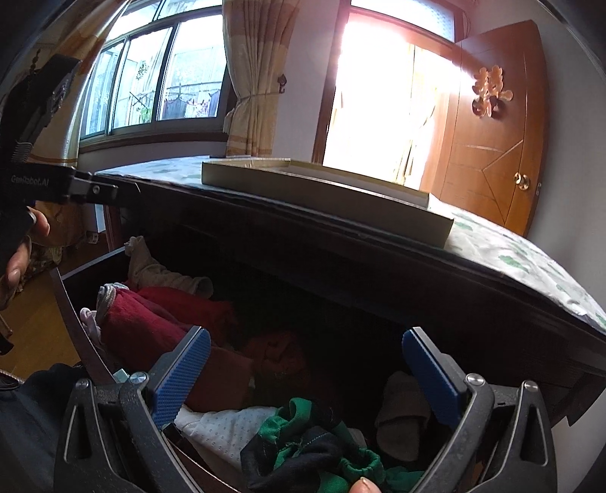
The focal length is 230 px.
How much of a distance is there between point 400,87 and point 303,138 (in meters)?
1.952

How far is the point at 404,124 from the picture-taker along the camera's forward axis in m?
2.170

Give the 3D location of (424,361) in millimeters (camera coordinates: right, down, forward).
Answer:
(48, 39, 77)

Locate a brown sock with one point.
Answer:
(401, 421)

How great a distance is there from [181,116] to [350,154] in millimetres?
1828

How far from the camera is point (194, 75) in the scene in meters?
0.962

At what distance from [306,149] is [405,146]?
1.788m

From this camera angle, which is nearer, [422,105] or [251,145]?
[251,145]

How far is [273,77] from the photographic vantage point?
3.010ft

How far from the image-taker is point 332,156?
2.357m

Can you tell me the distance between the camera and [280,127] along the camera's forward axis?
1.078m

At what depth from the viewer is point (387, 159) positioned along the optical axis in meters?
2.362

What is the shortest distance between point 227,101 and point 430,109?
2376mm

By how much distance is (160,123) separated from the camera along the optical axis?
104.8 centimetres

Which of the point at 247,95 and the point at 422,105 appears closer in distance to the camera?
the point at 247,95

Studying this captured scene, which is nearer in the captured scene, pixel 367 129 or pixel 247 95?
pixel 247 95

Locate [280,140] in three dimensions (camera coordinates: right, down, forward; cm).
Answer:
(-12.4, -64.1, 110.8)

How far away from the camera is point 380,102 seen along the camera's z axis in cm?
207.7
